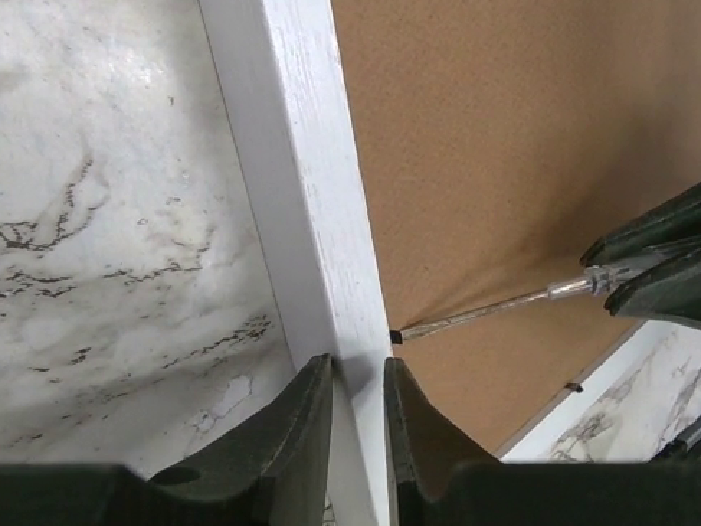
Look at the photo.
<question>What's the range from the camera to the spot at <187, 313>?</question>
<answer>0.144 meters</answer>
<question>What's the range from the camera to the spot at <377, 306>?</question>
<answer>0.150 meters</answer>
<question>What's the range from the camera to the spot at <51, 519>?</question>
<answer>0.032 meters</answer>
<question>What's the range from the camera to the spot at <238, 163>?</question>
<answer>0.147 meters</answer>
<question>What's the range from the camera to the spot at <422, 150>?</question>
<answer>0.168 meters</answer>
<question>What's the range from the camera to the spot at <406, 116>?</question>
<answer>0.162 meters</answer>
